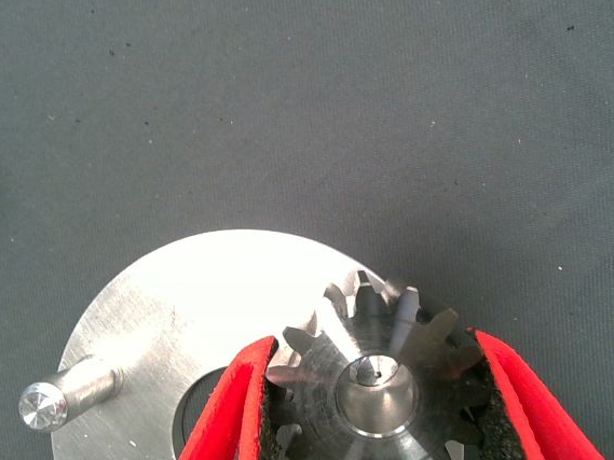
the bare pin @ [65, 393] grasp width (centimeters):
1.3
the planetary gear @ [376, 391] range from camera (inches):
3.1
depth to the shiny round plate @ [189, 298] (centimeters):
13.0
